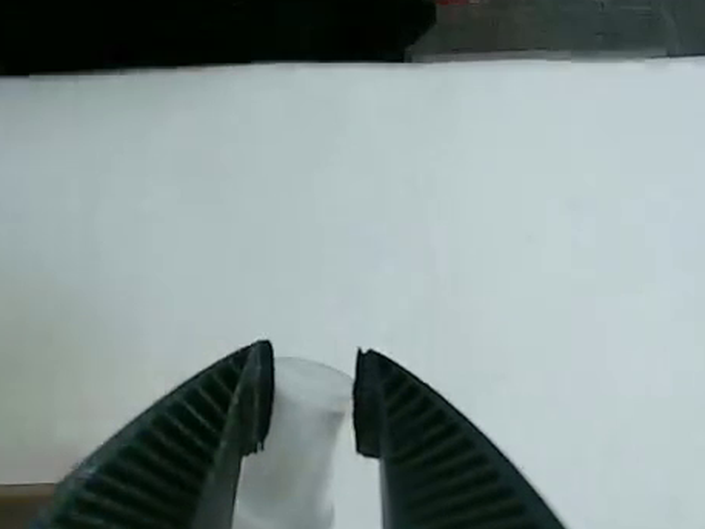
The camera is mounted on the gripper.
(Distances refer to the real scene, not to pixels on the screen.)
The spot at (287,269) and the spot at (50,260) are 5 in apart.
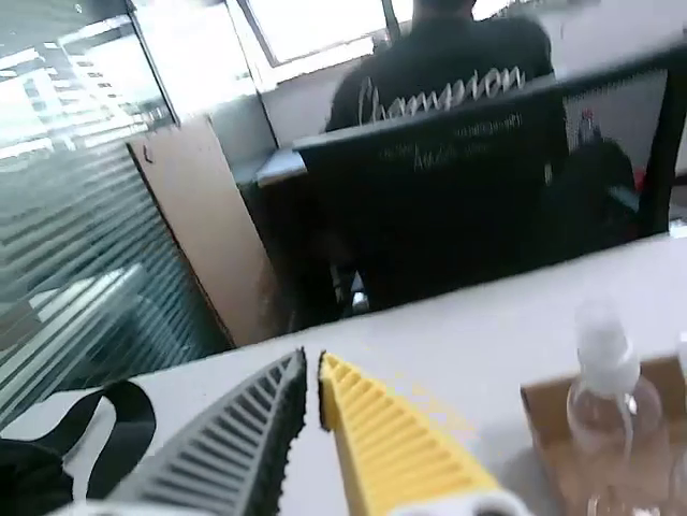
The spot at (111,155) and the spot at (542,289) are 36 in apart.
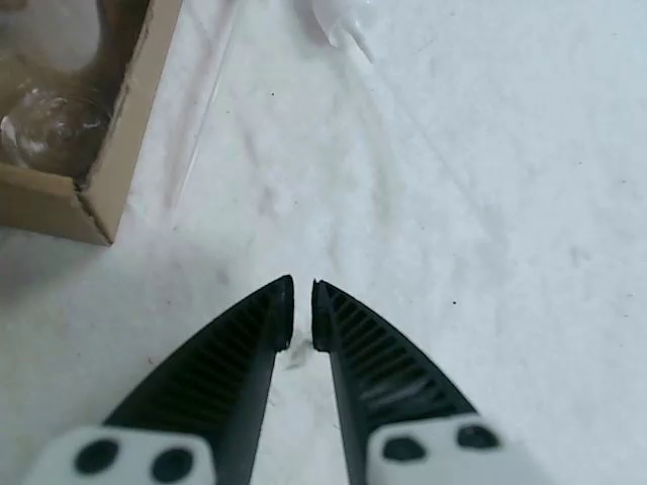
The spot at (579,385) and the spot at (277,200) are 7 in apart.
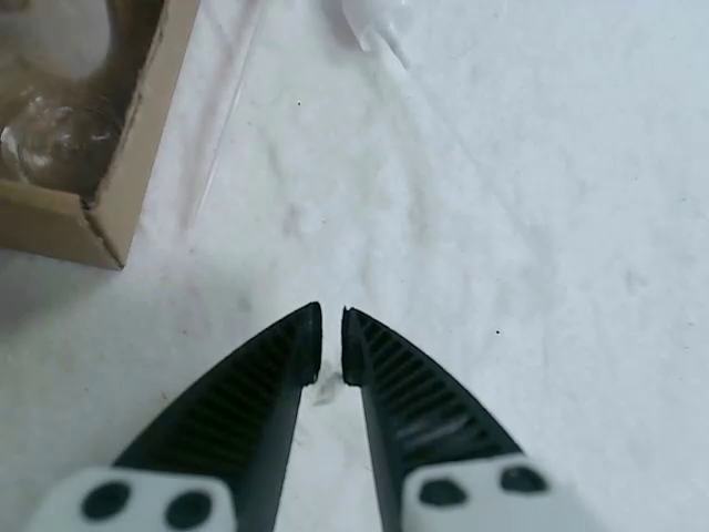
The spot at (360,461) and the spot at (398,286) are 3 in apart.
